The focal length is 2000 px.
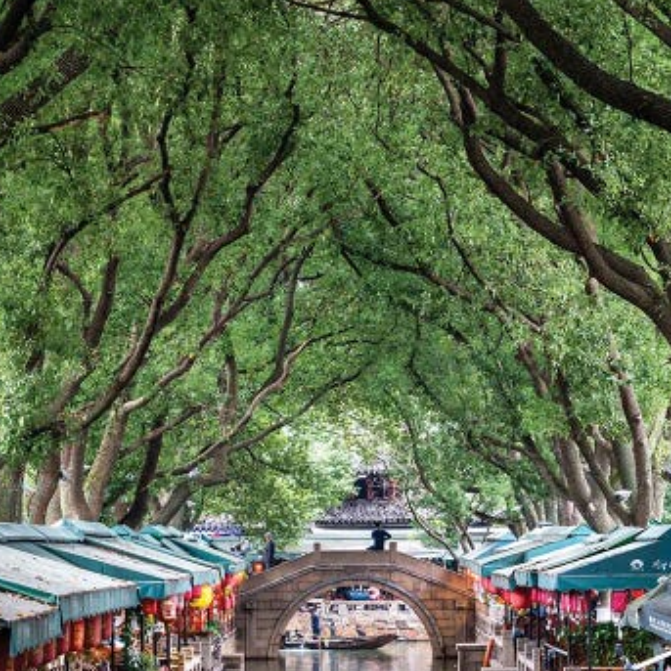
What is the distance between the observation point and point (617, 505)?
111 ft

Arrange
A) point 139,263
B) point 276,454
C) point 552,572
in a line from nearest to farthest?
point 552,572 → point 139,263 → point 276,454

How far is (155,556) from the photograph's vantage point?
28.6m

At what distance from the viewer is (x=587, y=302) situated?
28.9 m

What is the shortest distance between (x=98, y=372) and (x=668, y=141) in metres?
16.8

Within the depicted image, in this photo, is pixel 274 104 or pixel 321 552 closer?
pixel 274 104

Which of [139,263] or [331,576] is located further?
[331,576]

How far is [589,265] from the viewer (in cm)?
1805

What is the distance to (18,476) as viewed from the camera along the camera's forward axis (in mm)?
28664

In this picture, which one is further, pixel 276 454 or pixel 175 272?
pixel 276 454

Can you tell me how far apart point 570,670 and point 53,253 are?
954 centimetres

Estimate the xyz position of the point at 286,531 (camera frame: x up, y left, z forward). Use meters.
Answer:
(-6.21, 1.55, 63.26)

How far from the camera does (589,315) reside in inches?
1118

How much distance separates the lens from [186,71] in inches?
820

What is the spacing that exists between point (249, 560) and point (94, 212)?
48.3 m

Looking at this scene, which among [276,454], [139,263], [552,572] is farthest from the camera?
[276,454]

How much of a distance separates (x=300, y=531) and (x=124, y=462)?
1023 inches

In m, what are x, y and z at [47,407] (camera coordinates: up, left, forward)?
(-0.95, 3.78, 26.33)

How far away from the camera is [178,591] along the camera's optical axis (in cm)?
2590

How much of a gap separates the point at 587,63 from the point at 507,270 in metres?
18.6

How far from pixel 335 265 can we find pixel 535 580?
1360 cm

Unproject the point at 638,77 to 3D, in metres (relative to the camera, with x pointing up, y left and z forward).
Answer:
(2.54, -2.98, 19.70)

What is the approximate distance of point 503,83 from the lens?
55.6ft
